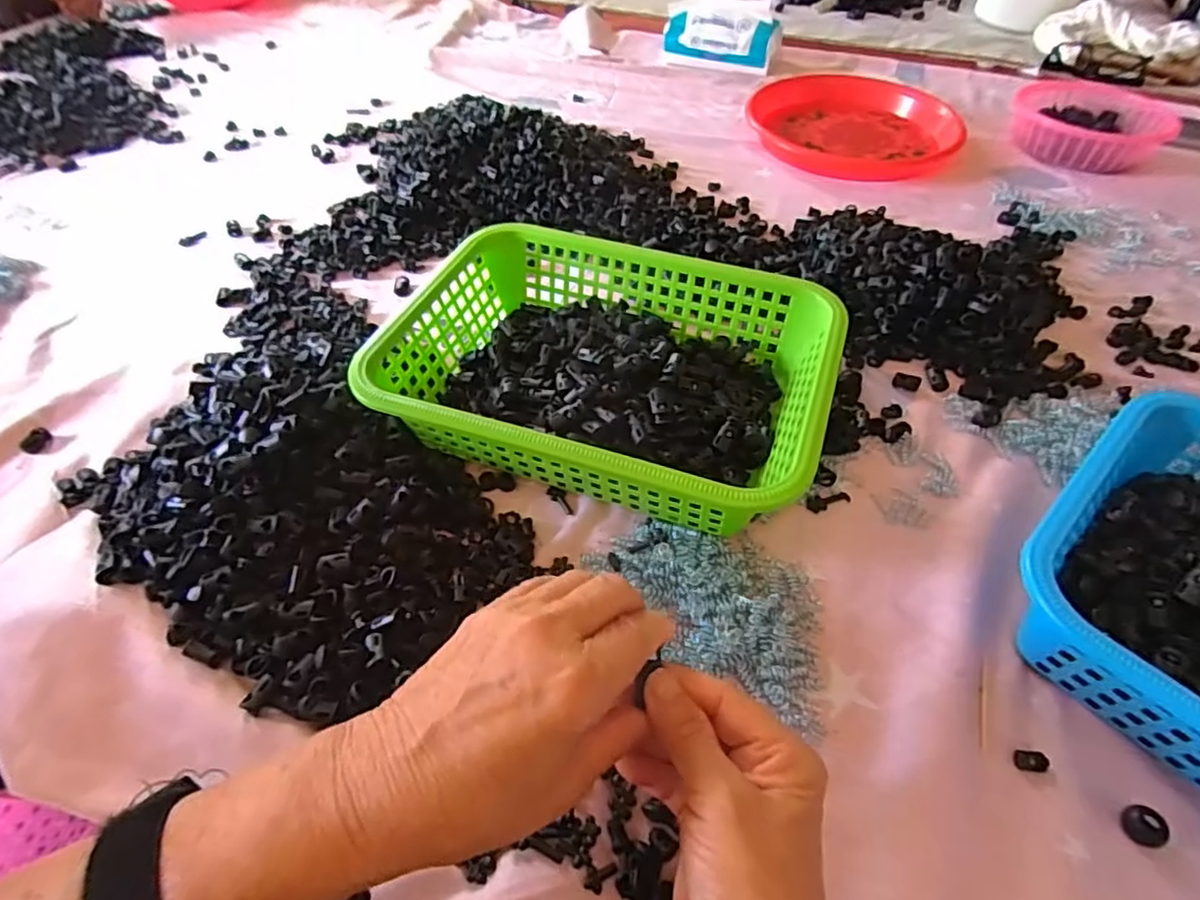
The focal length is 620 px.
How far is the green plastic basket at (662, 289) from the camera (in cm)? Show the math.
Endpoints: (351, 360), (820, 461)
Physical size: about 34.8 cm
Size in pixels = sqrt((820 - 351)^2 + (461 - 360)^2) = 480 px
Distance = focal length * physical size / size in pixels = 620 * 34.8 / 480 = 45.0 cm
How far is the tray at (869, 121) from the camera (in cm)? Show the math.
Endpoints: (746, 115), (966, 139)
Physical size: about 27.6 cm
Size in pixels = sqrt((966 - 746)^2 + (139 - 115)^2) = 221 px
Distance = focal length * physical size / size in pixels = 620 * 27.6 / 221 = 77.4 cm
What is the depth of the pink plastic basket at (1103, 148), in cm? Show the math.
Endpoints: (1010, 104), (1178, 134)
Physical size: about 20.5 cm
Size in pixels = sqrt((1178 - 1010)^2 + (134 - 104)^2) = 171 px
Distance = focal length * physical size / size in pixels = 620 * 20.5 / 171 = 74.3 cm
